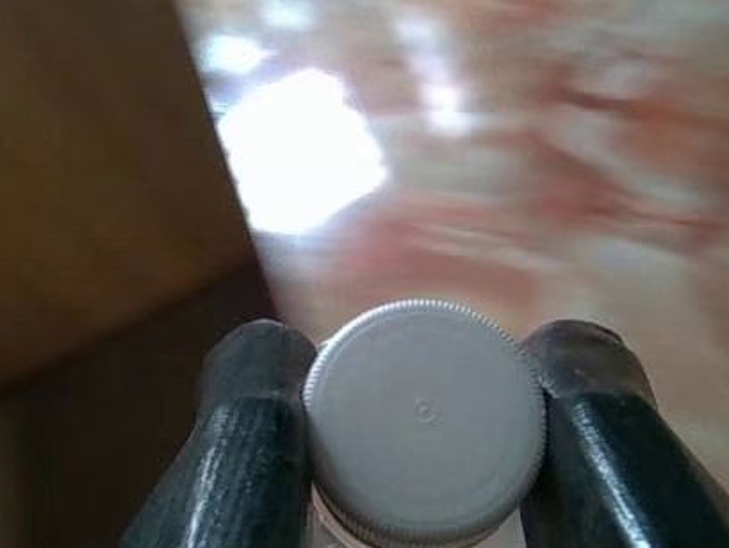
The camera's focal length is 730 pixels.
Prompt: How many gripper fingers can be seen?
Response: Two

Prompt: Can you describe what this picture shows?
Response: A dark two-fingered gripper holds something with a round, grey, ridged cap above a shiny, blurry surface with reddish and pale patches.

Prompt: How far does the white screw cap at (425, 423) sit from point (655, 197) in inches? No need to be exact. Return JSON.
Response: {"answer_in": 9}

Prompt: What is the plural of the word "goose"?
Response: Geese

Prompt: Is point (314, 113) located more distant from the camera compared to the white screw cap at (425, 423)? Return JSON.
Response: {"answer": true}

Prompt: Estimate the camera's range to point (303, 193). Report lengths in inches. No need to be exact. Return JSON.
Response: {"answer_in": 13}

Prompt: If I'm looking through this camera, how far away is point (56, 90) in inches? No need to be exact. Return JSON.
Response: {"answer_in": 38}

